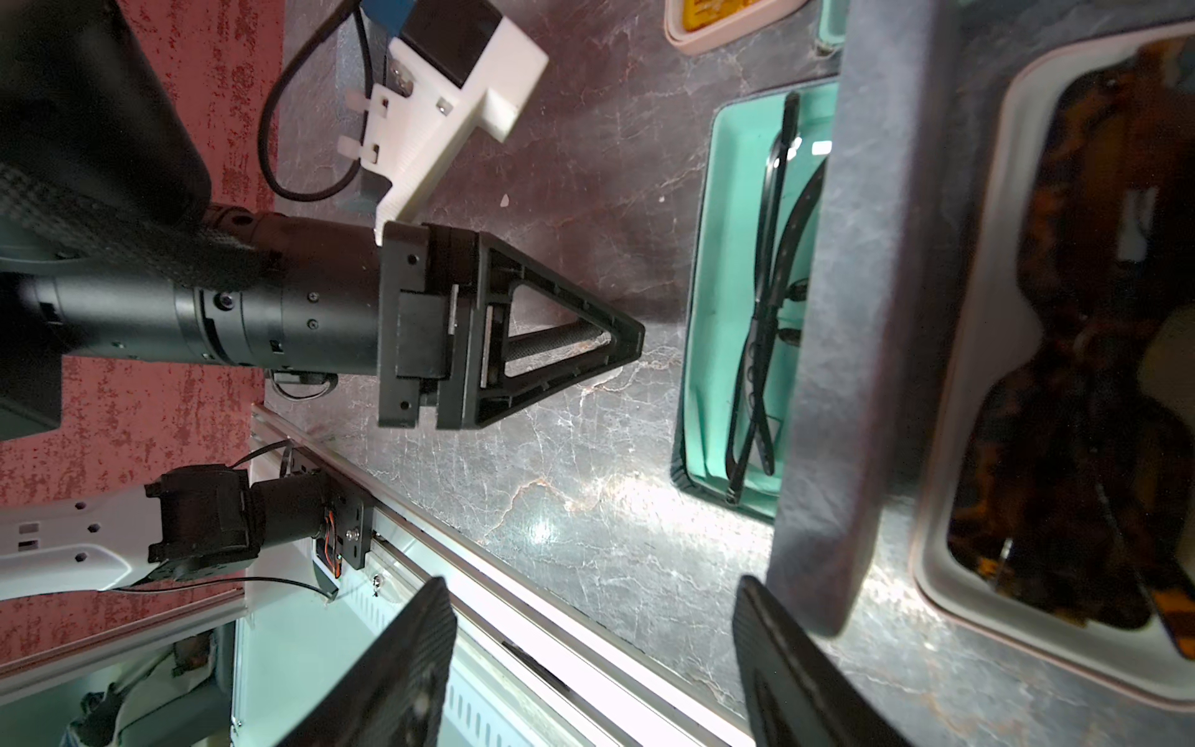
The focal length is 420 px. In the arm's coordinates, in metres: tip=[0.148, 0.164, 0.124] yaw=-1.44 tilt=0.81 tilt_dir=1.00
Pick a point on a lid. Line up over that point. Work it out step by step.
Lid: at (859, 324)
Going straight down, the gripper lands at: (751, 499)
Offset right in the image: about 0.048 m
Offset up in the image: about 0.060 m
Image right, in the arm's axes = (cos(yaw), sin(yaw)) = (cos(-1.44), sin(-1.44)) = (0.130, -0.991)
Image up, in the arm's axes = (-sin(yaw), cos(yaw)) = (0.991, 0.130)
Move = offset right * image right + offset up * image up = 0.048 * (0.130, -0.991) + 0.060 * (0.991, 0.130) = (0.066, -0.040) m
New position = tip + move = (0.148, 0.164) + (0.066, -0.040) = (0.214, 0.124) m
Distance to move = sqrt(0.066^2 + (-0.040)^2) = 0.077 m
Lined up already (within 0.02 m)? 0.077 >= 0.02, so no
